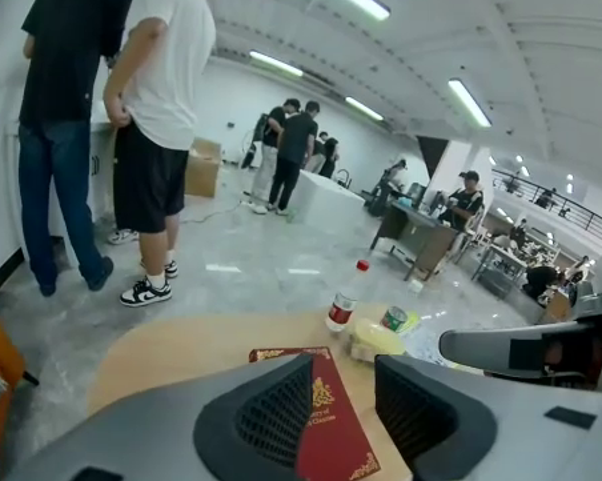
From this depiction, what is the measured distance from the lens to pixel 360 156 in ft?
17.376

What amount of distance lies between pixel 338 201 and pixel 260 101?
368.9 cm

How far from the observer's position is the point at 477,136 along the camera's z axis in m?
2.905

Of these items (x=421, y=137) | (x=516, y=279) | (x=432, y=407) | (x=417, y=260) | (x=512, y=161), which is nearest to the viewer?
(x=432, y=407)

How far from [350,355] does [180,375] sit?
396 millimetres

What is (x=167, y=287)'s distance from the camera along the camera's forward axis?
0.988 metres

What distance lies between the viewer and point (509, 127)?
2.019 m

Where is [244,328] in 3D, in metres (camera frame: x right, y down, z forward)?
(-0.145, 0.212, 0.473)

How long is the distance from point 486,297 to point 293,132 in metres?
3.903

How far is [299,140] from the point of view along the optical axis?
7.824ft

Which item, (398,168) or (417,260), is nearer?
(417,260)

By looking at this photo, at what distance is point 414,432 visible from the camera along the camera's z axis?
0.188 ft

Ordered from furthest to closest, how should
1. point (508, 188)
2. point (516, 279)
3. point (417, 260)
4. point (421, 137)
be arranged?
point (421, 137), point (508, 188), point (516, 279), point (417, 260)

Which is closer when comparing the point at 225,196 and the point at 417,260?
the point at 417,260

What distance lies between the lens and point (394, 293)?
176.5cm

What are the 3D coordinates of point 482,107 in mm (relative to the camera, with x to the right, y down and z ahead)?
(2792, -2295, 2137)

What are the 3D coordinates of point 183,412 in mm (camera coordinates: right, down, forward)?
(-43, 56, 52)

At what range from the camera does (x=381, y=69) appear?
285.6 centimetres

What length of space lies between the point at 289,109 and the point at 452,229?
2.698 meters

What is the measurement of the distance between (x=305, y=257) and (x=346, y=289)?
138.9cm

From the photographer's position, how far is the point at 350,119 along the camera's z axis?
15.786 feet

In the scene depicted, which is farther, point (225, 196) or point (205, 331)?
point (225, 196)

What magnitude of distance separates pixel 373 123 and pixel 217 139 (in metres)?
4.008
